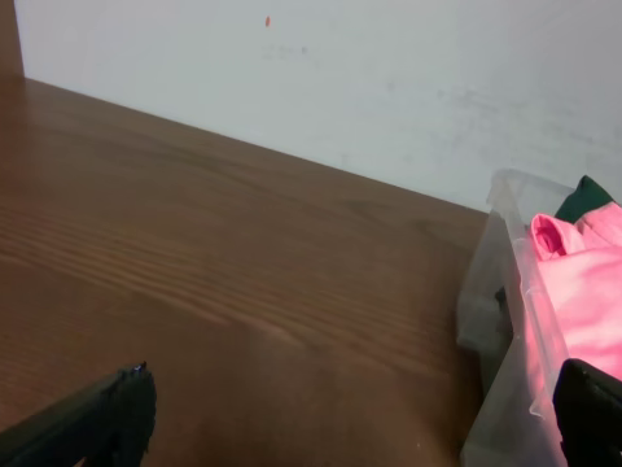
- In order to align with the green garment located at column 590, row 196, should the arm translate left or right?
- Right.
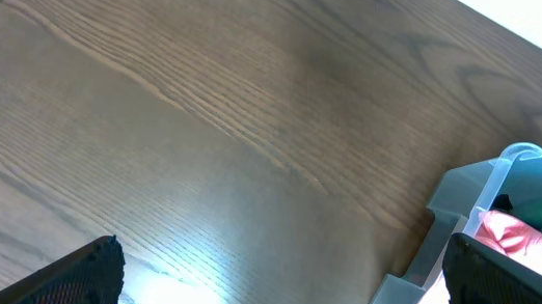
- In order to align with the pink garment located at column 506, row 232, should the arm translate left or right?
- Right.
